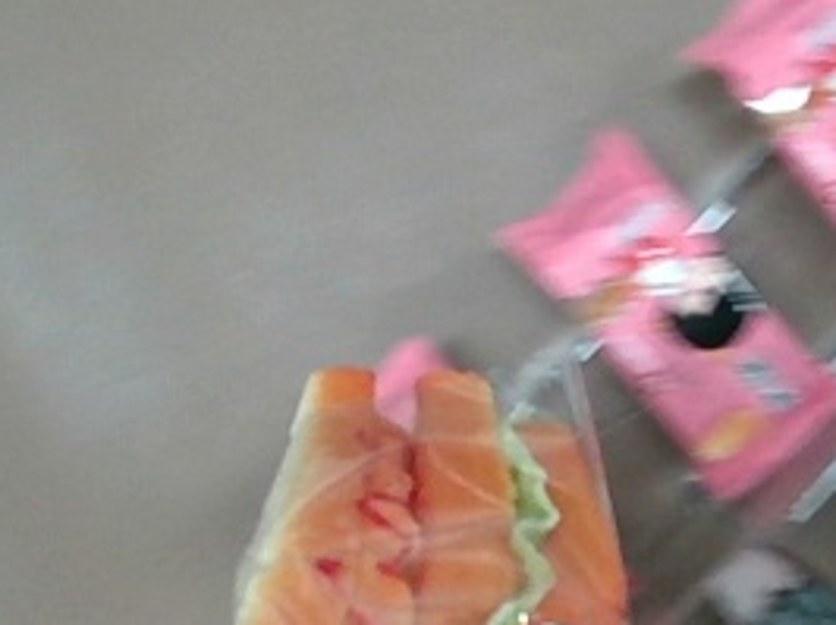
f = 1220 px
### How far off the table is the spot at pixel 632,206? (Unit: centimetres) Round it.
7 centimetres.

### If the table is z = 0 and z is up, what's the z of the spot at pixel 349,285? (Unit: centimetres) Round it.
0 centimetres.

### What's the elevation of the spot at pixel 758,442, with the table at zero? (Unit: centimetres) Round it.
6 centimetres.

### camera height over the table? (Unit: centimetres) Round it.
47 centimetres.

